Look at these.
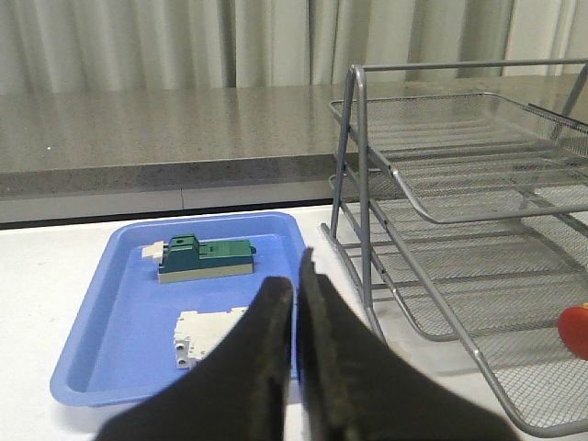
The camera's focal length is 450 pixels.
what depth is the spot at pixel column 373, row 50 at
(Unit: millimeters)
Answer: Maybe 1324 millimeters.
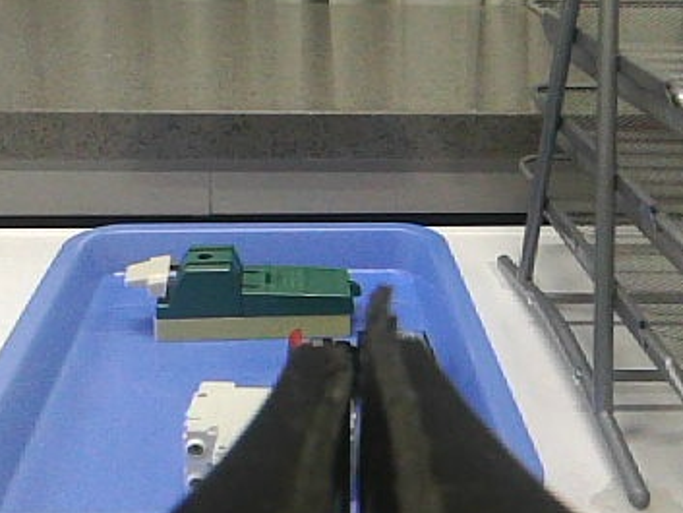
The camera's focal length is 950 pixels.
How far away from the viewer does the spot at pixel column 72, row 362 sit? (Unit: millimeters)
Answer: Roughly 554 millimeters.
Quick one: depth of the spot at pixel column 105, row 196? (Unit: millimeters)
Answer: I'd estimate 751 millimeters.
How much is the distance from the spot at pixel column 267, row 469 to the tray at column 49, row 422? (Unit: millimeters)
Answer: They're about 440 millimeters apart.
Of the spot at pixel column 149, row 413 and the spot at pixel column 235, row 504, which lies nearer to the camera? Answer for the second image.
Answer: Pretty sure it's the spot at pixel column 235, row 504.
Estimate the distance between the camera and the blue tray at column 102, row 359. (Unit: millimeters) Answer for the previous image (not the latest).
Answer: The depth is 455 millimeters.
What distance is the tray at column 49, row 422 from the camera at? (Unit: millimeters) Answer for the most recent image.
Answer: It's about 497 millimeters away.
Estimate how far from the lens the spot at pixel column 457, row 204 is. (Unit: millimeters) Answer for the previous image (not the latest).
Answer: 421 millimeters, roughly.
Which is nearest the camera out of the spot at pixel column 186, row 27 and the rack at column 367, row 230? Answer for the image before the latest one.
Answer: Closer: the rack at column 367, row 230
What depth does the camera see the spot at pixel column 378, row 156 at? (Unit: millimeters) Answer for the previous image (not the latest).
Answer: 435 millimeters from the camera.
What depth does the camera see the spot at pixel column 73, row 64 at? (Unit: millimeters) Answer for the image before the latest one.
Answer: Roughly 1190 millimeters.
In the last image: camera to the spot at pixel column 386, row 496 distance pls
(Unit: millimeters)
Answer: Estimated at 91 millimeters.
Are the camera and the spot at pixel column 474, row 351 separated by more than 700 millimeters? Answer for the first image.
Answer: no
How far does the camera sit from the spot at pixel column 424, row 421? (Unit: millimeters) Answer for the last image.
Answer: Roughly 93 millimeters from the viewpoint.
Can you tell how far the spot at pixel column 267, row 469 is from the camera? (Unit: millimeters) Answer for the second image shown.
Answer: Around 86 millimeters.
